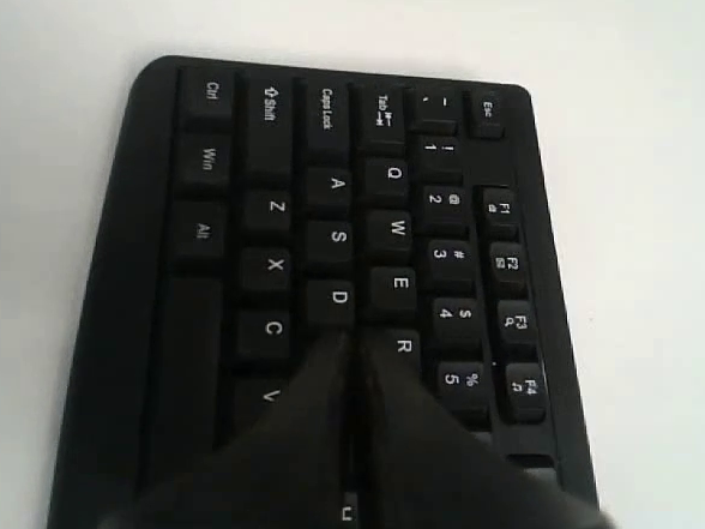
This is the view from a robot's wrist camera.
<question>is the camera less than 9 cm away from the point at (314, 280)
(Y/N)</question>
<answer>N</answer>
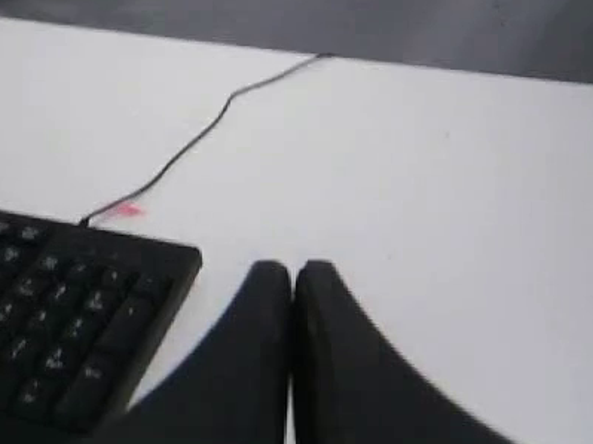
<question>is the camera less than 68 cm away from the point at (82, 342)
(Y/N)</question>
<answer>Y</answer>
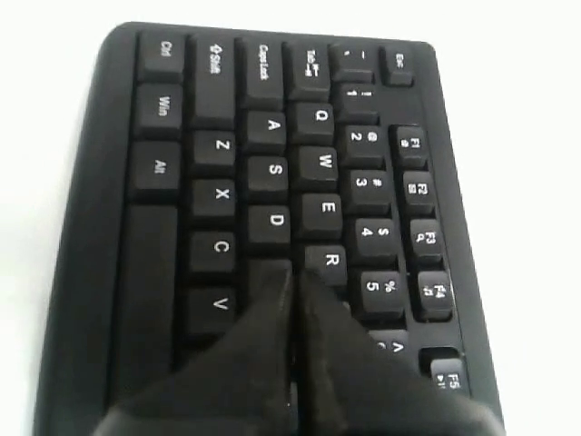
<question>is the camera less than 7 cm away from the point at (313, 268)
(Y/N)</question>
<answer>N</answer>
